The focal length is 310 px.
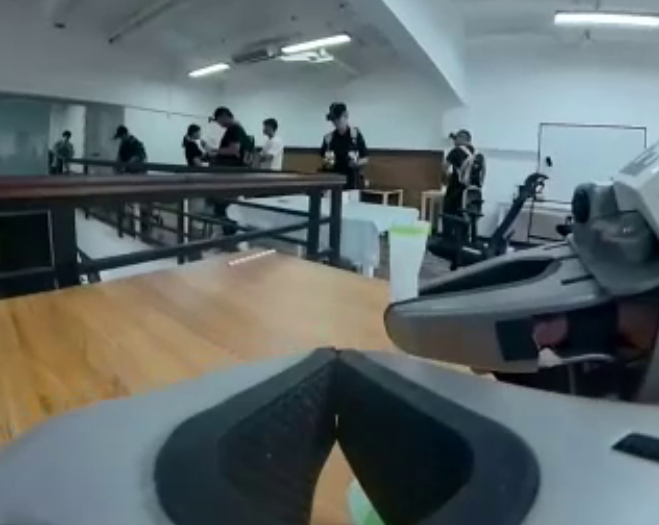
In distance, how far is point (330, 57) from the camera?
4265 millimetres

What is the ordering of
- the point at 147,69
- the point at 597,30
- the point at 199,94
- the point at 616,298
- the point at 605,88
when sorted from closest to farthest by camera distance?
the point at 616,298
the point at 597,30
the point at 605,88
the point at 147,69
the point at 199,94

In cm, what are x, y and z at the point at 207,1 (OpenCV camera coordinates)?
(-185.1, -374.6, 343.1)

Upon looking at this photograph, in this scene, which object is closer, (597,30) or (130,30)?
(597,30)

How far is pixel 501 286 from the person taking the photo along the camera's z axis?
14.2 cm

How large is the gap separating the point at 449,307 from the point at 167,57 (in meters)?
7.532

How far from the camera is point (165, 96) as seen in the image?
5.493 metres

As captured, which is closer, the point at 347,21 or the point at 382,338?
the point at 382,338

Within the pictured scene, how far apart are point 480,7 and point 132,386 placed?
5004 mm

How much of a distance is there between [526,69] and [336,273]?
5.035m

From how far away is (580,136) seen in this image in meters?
2.860

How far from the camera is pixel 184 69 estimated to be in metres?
5.553

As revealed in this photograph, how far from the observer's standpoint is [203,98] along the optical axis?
593.9cm

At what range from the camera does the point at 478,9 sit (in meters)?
3.170

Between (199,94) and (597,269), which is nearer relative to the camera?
(597,269)

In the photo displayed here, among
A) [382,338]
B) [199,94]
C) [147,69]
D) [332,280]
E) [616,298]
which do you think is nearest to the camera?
[616,298]

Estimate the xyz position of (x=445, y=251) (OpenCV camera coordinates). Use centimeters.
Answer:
(98.8, -7.8, 261.2)

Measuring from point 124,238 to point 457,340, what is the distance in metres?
4.258

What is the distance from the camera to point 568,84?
3469 millimetres

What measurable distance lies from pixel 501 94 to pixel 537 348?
5386mm

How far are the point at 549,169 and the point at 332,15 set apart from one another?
12.461 feet

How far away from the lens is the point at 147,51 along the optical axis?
4.979m

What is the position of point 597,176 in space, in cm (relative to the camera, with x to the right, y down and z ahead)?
(309.0, -85.4, 286.1)
